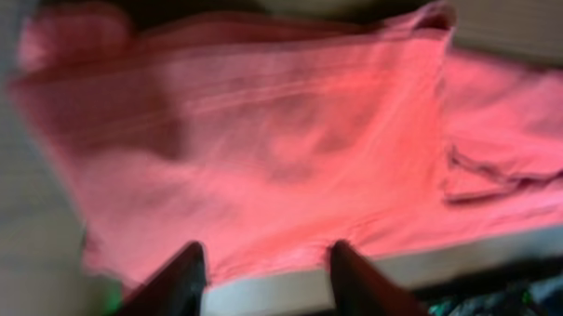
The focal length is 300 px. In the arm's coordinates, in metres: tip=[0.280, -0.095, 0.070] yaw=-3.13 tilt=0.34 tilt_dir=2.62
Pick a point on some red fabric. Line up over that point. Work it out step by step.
Red fabric: at (241, 135)
Where the gripper would land: (229, 152)
Offset right in the picture ~ 0.006 m
Offset up in the picture ~ 0.008 m
Picture right, in the arm's axes = (cos(yaw), sin(yaw)) = (cos(-3.13), sin(-3.13)) = (-1.000, -0.012)
Picture up, in the arm's axes = (-sin(yaw), cos(yaw)) = (0.012, -1.000)
Move = offset right * picture right + offset up * picture up = 0.006 * (-1.000, -0.012) + 0.008 * (0.012, -1.000) = (-0.006, -0.008) m
New position = tip + move = (0.280, -0.095) + (-0.006, -0.008) = (0.274, -0.103) m
Distance to move = sqrt((-0.006)**2 + (-0.008)**2) = 0.010 m
Already lined up (within 0.02 m)? 0.010 < 0.02, so yes
